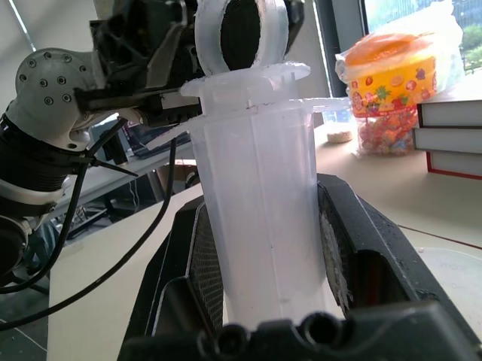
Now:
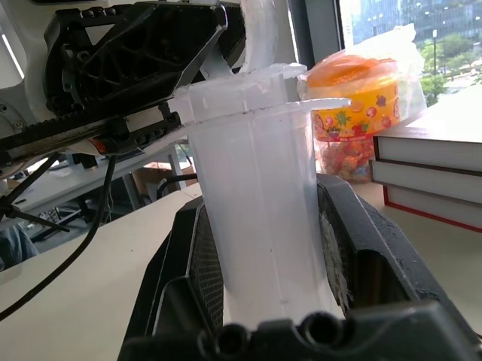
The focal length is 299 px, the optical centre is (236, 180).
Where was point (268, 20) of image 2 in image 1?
moved
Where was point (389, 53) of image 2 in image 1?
[428, 28]
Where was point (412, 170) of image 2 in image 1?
[459, 132]
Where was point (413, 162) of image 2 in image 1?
[459, 126]
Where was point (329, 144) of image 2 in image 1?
[367, 119]
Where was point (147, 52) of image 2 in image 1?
moved
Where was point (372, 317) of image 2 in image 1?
on the gripper
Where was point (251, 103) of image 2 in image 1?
moved
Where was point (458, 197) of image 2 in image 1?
out of view
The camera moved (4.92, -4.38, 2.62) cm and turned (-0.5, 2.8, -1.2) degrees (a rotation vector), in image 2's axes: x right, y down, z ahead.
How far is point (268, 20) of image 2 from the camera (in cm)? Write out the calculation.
In image 1: it moved, so can't triangulate
Estimated depth ≈ 7.2 cm
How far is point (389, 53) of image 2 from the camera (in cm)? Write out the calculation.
In image 1: (428, 28)
Lens distortion: small
Without the rotation = (428, 28) rotated by (0.5, -2.8, 1.2) degrees = (412, 33)
Parallax in x = 412 - 389 = 23 px
Pixels from centre = 412 - 236 = 176 px
Depth = (focal length × move right - pixels from centre × move ahead) / parallax = (299 × 4.92 - 176 × 2.62) / 23 = (1471.08 - 461.12) / 23 = 1009.96 / 23 = 43.9 cm
